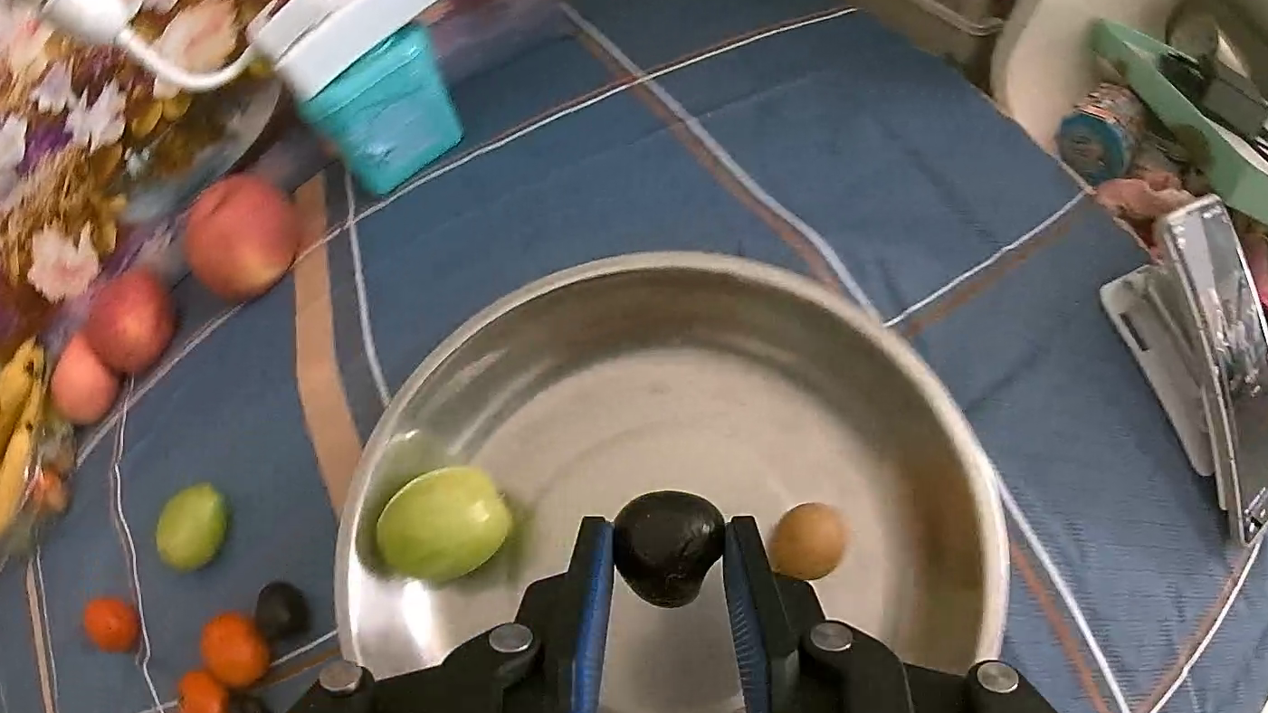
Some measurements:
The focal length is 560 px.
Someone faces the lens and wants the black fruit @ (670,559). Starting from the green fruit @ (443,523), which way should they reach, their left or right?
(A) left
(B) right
A
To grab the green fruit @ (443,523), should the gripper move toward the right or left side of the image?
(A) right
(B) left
B
